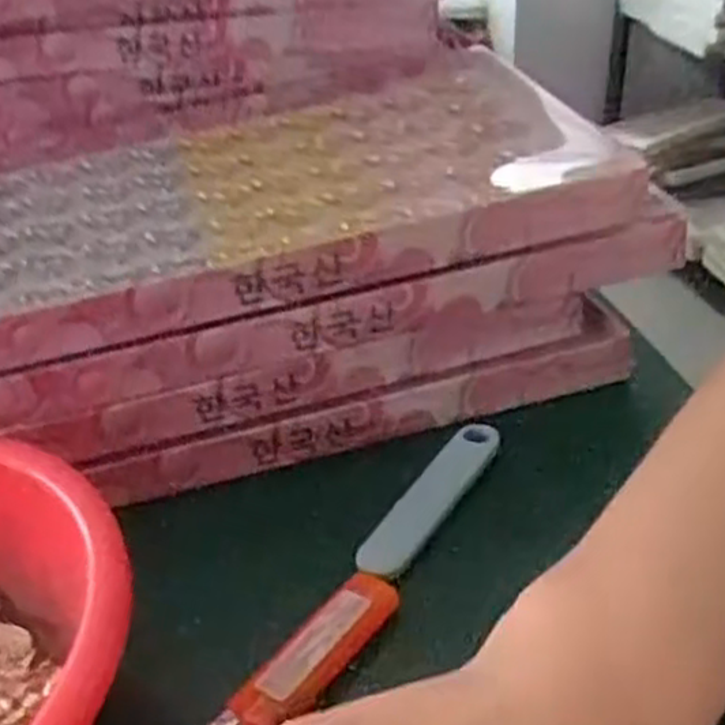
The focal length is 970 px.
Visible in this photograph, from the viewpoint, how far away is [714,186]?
8.276ft

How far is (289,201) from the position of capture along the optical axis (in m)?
0.427

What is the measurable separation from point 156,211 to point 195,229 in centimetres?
3.3

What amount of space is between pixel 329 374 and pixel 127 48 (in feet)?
0.720

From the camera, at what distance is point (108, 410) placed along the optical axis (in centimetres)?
37.1

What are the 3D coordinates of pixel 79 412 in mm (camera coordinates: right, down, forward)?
(-109, 19, 368)

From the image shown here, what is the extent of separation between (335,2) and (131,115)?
0.120 metres

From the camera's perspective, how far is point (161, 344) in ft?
1.200

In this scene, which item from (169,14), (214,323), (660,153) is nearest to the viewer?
(214,323)

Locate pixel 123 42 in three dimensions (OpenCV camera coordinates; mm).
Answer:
(-120, -159, 491)

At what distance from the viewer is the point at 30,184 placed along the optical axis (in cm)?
47.3

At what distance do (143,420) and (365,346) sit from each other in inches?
3.64

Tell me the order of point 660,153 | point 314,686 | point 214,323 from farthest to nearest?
point 660,153 > point 214,323 > point 314,686

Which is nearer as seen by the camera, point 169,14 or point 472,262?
point 472,262

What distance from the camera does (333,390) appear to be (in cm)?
39.3

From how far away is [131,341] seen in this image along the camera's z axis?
0.361 m

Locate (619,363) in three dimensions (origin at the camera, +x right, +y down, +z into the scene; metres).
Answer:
(0.109, 0.001, 0.422)

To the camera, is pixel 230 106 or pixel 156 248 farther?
pixel 230 106

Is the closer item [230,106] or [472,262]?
[472,262]

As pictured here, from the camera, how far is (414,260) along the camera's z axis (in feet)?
1.243

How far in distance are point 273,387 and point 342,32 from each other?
225 mm

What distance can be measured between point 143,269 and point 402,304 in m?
0.105

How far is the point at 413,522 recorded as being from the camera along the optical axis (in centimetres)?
36.2
